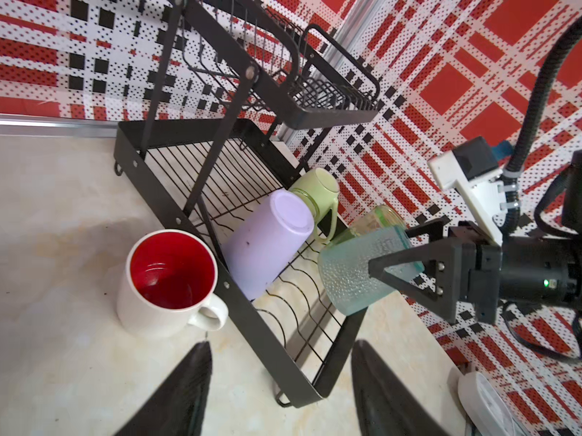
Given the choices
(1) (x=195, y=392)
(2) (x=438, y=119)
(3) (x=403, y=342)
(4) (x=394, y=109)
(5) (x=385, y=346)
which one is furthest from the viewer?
(4) (x=394, y=109)

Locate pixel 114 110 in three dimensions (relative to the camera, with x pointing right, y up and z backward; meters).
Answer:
(-0.318, 0.182, -0.423)

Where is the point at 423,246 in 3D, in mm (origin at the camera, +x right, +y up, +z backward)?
(120, -25, -231)

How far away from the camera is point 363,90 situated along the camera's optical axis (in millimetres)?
630

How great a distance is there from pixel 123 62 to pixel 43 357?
39.6 cm

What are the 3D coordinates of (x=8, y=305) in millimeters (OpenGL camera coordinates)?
(-257, -74, -210)

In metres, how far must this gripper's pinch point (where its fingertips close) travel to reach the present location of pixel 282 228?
0.163

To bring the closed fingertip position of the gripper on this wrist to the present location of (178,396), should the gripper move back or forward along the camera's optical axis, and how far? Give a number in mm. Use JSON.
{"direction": "back", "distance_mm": 29}

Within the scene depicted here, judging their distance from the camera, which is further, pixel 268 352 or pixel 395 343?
pixel 395 343

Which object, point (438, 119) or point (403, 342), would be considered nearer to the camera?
point (403, 342)

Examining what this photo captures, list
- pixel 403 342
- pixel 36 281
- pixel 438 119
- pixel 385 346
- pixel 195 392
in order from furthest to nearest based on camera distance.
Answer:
pixel 438 119
pixel 403 342
pixel 385 346
pixel 36 281
pixel 195 392

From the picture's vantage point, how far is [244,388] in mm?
286

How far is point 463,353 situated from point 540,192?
1.241 feet

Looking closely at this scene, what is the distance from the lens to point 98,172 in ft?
1.089

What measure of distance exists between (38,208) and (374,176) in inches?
25.42

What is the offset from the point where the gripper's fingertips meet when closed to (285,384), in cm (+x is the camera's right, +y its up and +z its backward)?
(-0.3, -12.6, -18.1)

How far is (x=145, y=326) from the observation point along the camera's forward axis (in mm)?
231

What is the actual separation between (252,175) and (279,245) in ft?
0.977

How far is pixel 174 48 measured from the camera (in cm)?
41.4

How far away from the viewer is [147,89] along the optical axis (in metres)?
0.441

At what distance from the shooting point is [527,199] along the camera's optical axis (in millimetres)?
493

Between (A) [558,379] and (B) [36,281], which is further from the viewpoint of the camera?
(A) [558,379]

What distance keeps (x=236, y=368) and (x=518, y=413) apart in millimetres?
673

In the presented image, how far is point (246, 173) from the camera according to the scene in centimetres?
51.8

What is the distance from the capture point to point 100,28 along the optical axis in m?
0.330

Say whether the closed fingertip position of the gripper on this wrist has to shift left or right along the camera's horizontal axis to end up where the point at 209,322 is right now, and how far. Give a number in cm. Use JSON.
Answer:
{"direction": "left", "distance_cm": 9.0}

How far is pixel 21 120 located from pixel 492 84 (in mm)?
776
